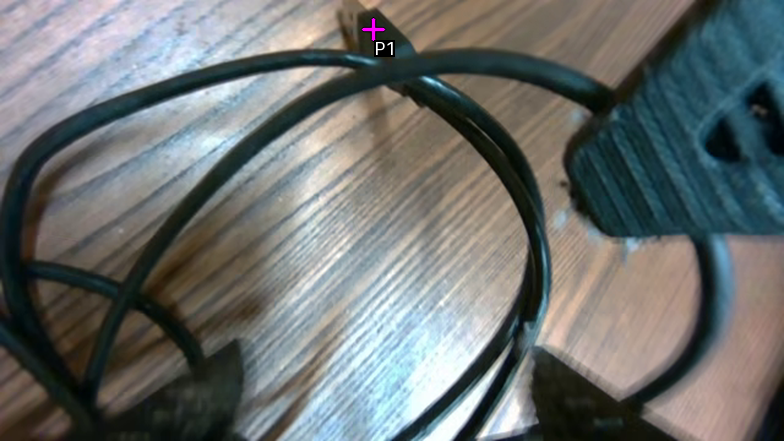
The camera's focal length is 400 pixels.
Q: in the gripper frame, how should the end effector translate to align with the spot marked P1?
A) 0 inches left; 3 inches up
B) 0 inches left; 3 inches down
A
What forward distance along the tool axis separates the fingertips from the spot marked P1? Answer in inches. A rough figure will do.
3 inches
